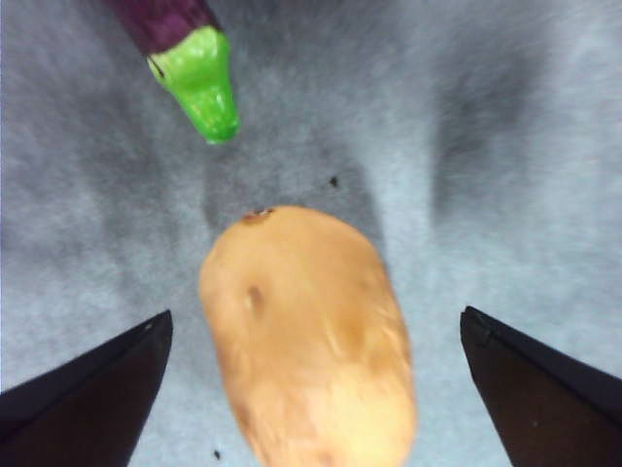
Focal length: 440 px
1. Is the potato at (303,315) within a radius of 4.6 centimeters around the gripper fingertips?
Yes
